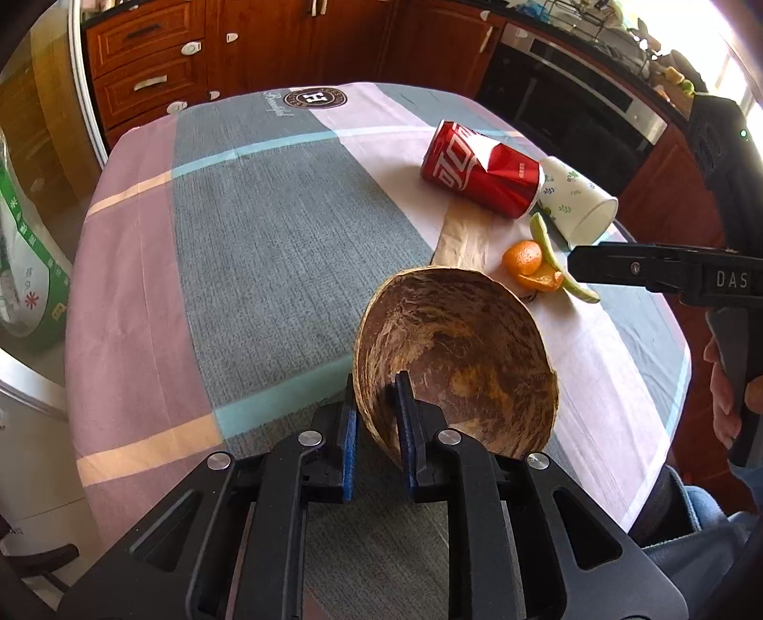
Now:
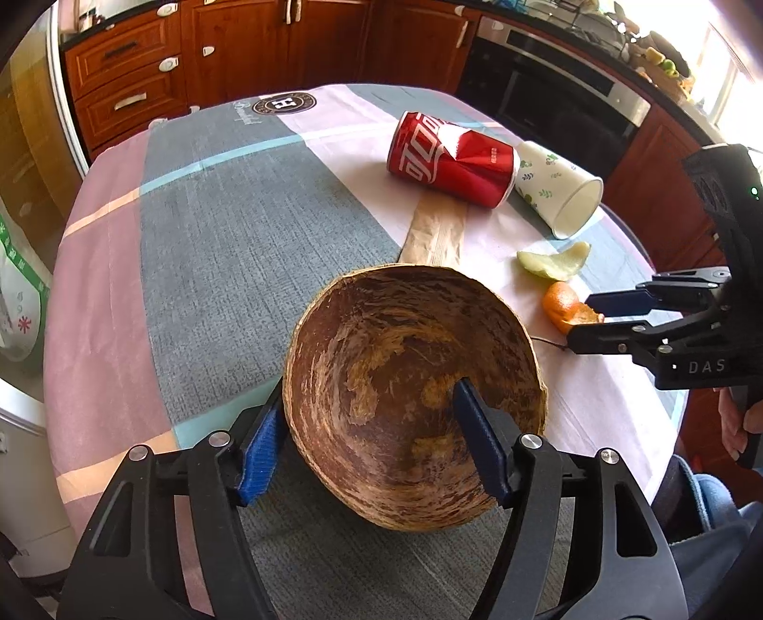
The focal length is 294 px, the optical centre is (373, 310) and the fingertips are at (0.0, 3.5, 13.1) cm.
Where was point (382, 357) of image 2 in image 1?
[416, 351]
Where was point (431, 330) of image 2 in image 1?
[455, 326]
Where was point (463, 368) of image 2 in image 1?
[482, 360]
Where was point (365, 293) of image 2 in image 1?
[407, 291]
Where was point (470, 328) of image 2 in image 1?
[488, 324]
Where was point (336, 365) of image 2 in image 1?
[382, 358]
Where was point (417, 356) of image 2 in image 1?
[445, 350]
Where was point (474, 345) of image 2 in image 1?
[491, 339]
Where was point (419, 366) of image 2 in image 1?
[446, 358]
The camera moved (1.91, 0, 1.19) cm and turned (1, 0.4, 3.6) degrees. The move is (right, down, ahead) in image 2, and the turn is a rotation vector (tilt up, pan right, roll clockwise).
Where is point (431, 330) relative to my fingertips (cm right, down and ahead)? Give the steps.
In image 1: (455, 326)
Lens distortion: too large to triangulate
Depth ≈ 12.8 cm
Right of the camera = (x - centre x) · depth / focal length = (431 - 373) · 12.8 / 294 = 2.5 cm
Down from the camera = (y - centre y) · depth / focal length = (330 - 310) · 12.8 / 294 = 0.9 cm
Offset = (right, down, depth) - fingertips = (2.5, 0.9, 12.8) - (0.0, 3.5, 13.1) = (2.5, -2.6, -0.3) cm
Is that point where the fingertips would close? no
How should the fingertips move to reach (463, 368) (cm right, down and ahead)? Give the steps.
In image 1: (482, 360)
Lens distortion: too large to triangulate
Depth ≈ 12.6 cm
Right of the camera ≈ 4.0 cm
Down from the camera ≈ 2.6 cm
Offset = (right, down, depth) - fingertips = (4.0, 2.6, 12.6) - (0.0, 3.5, 13.1) = (4.0, -0.9, -0.5) cm
Is that point where the fingertips would close? maybe
